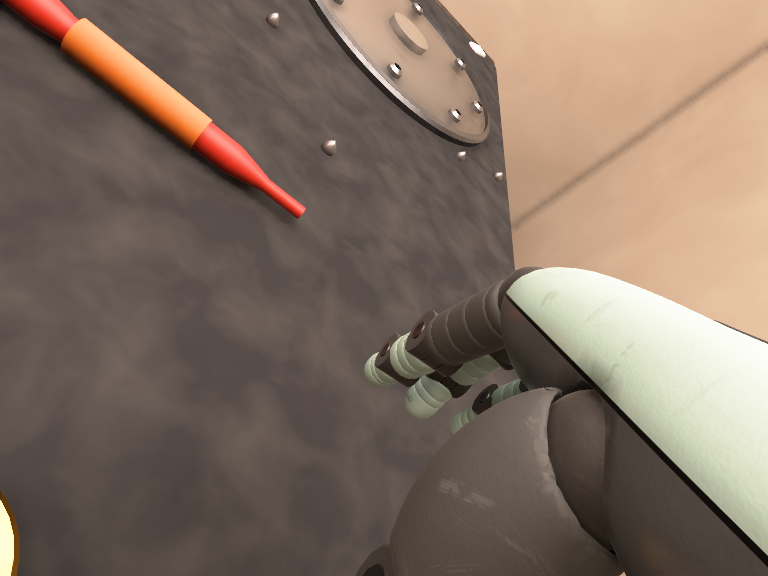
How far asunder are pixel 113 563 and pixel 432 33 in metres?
0.909

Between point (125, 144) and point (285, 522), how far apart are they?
0.239 meters

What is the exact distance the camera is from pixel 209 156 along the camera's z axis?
34.9 centimetres

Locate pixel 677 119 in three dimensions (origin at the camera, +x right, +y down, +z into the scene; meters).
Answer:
(1.041, -0.597, 1.843)

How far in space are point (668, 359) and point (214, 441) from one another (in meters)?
0.234

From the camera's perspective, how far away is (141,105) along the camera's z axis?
329mm

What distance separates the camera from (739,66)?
175.5cm

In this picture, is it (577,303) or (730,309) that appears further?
(730,309)

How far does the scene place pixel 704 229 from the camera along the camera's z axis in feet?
4.766

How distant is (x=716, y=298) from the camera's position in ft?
4.242

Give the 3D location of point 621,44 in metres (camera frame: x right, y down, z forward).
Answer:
(0.806, -0.826, 1.764)

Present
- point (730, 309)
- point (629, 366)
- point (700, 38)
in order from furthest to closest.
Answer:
point (700, 38) → point (730, 309) → point (629, 366)

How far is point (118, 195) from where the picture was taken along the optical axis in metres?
0.294

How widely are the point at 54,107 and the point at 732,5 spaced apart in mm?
2035

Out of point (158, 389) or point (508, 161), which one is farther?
point (508, 161)

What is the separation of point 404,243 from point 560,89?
1.672 m

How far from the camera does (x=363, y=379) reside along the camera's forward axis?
0.353m

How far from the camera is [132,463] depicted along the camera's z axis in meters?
0.225

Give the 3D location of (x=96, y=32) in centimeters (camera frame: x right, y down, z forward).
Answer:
(-17.4, -15.5, 31.4)

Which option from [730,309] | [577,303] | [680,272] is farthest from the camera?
[680,272]

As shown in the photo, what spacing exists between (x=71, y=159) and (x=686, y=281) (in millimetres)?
1482

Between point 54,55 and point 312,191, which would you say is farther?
point 312,191

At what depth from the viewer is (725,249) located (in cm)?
135.9
